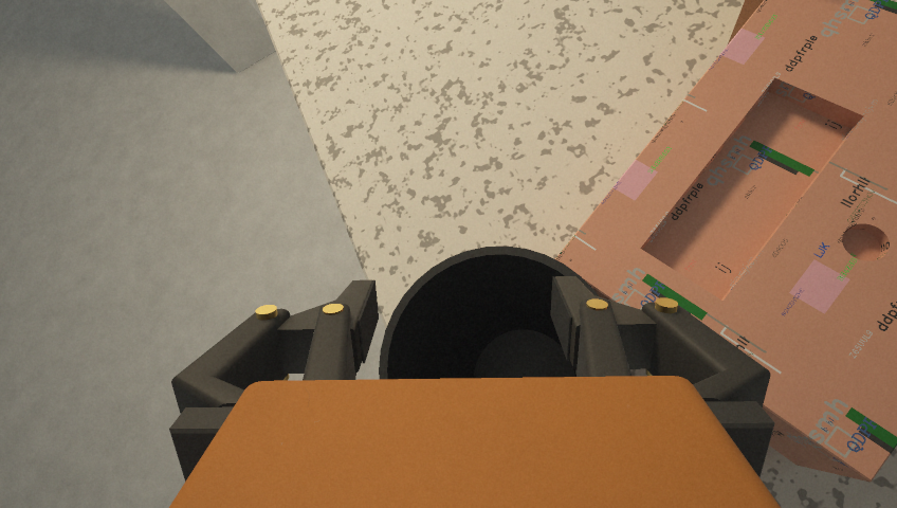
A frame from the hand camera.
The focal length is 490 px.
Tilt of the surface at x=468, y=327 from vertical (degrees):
8
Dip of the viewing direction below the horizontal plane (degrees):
67
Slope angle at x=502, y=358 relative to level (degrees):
0
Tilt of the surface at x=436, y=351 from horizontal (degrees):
82
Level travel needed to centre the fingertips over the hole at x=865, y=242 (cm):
12.9
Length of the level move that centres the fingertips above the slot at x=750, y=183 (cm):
10.9
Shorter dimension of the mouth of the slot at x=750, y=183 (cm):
3.3
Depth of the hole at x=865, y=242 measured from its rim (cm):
0.5
